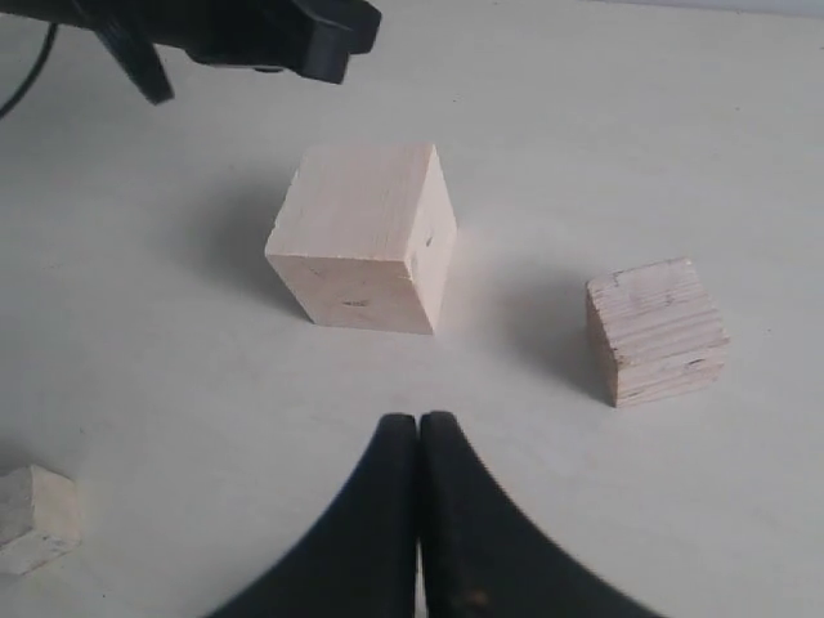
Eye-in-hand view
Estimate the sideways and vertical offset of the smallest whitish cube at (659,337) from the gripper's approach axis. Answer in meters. Right by 0.116 meters and down by 0.052 meters.
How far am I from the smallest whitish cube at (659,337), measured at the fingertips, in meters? 0.208 meters.
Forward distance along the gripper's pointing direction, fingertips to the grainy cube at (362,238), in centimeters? 21.3 centimeters.
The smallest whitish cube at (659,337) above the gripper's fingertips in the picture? Yes.
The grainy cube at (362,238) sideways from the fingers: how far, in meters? Left by 0.023 meters.
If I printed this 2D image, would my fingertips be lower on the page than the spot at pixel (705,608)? No.
